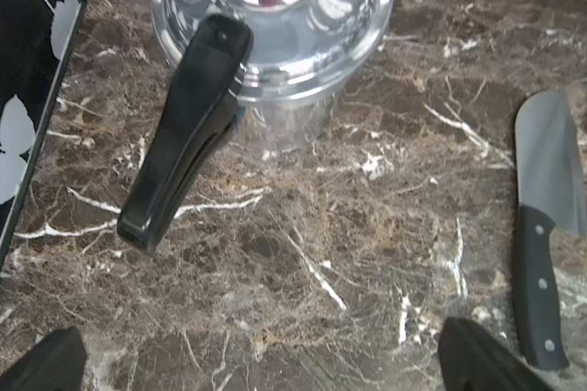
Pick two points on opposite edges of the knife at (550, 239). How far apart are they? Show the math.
True span: about 27.2 cm
Edges: (549, 369), (552, 91)
Span in the image = sqrt((552 - 549)^2 + (369 - 91)^2) = 278 px
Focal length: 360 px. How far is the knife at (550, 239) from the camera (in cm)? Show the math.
Depth = focal length * true span / span in the image = 360 * 27.2 / 278 = 35.2 cm
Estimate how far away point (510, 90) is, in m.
0.41
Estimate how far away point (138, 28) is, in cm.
49.5
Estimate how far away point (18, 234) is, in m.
0.41
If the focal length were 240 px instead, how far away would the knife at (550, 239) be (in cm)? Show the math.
Depth = focal length * true span / span in the image = 240 * 27.2 / 278 = 23.5 cm
